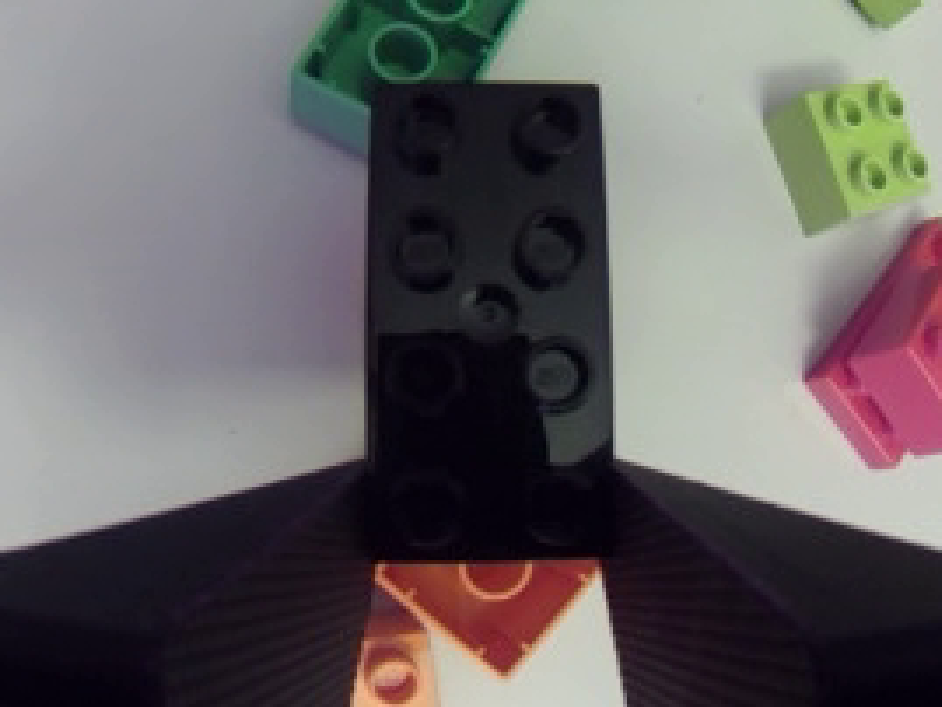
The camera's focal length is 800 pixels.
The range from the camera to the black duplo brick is 10.6 cm.
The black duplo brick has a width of 3.2 cm.
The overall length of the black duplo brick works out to 6.5 cm.
